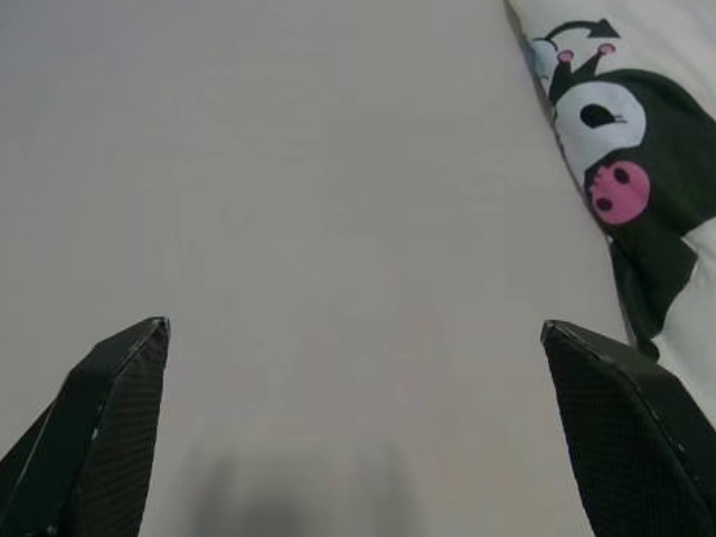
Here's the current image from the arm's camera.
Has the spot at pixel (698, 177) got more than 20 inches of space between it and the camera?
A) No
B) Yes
A
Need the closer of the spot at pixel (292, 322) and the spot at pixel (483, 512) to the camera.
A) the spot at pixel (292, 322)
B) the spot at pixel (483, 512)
B
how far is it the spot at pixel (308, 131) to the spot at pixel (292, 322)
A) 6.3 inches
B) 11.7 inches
A
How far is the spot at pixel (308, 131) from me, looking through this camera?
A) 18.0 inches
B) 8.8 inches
A
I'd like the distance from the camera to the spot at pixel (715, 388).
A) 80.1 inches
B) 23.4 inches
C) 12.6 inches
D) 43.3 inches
C
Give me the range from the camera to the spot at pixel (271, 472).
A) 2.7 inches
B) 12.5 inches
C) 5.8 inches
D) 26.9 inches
B
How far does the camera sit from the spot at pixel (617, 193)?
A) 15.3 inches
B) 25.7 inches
A
